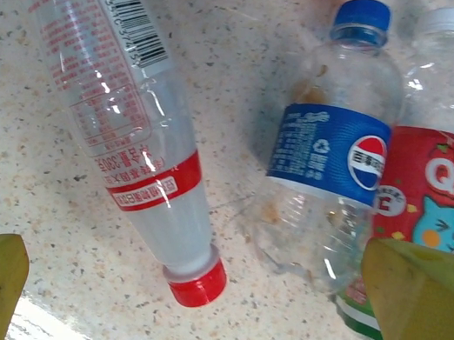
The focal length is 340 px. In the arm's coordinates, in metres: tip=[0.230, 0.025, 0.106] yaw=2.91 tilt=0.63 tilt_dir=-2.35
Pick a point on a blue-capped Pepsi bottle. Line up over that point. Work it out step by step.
Blue-capped Pepsi bottle: at (330, 169)
Going straight down, the gripper lands at: (149, 218)
Gap right in the picture ~ 0.084 m
Gap up in the picture ~ 0.020 m
Picture right, in the arm's axes = (cos(yaw), sin(yaw)) = (cos(2.91), sin(2.91)) = (-0.973, 0.230)
Picture up, in the arm's axes = (-sin(yaw), cos(yaw)) = (-0.230, -0.973)
Move = gap right * picture right + gap up * picture up = 0.084 * (-0.973, 0.230) + 0.020 * (-0.230, -0.973) = (-0.086, 0.000) m
New position = tip + move = (0.230, 0.025) + (-0.086, 0.000) = (0.144, 0.025) m
Length of the move = sqrt((-0.086)**2 + 0.000**2) = 0.086 m
Lined up to begin with (within 0.02 m)? 0.086 >= 0.02, so no
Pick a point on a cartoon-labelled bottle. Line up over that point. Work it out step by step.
Cartoon-labelled bottle: at (425, 196)
Going straight down, the gripper lands at: (149, 218)
Gap right in the picture ~ 0.150 m
Gap up in the picture ~ 0.003 m
Picture right, in the arm's axes = (cos(yaw), sin(yaw)) = (cos(2.91), sin(2.91)) = (-0.973, 0.230)
Picture up, in the arm's axes = (-sin(yaw), cos(yaw)) = (-0.230, -0.973)
Move = gap right * picture right + gap up * picture up = 0.150 * (-0.973, 0.230) + 0.003 * (-0.230, -0.973) = (-0.147, 0.032) m
New position = tip + move = (0.230, 0.025) + (-0.147, 0.032) = (0.083, 0.057) m
Length of the move = sqrt((-0.147)**2 + 0.032**2) = 0.150 m
Lined up to begin with (within 0.02 m)? 0.150 >= 0.02, so no
